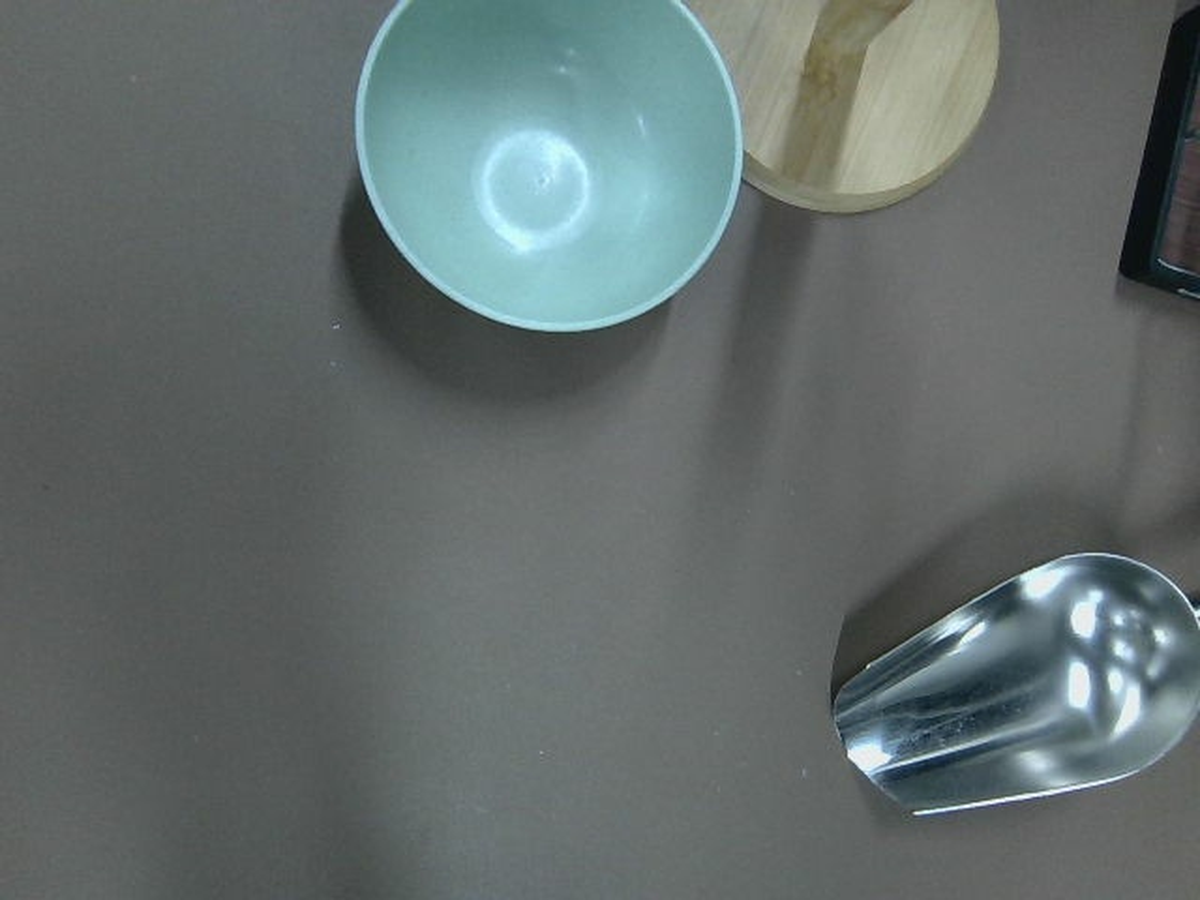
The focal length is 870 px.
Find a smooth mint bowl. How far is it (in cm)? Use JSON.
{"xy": [546, 154], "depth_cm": 35.0}
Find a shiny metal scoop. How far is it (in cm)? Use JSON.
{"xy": [1022, 698], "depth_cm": 37.5}
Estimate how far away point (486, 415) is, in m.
0.351
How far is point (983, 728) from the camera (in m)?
0.375
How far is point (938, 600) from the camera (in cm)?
38.6
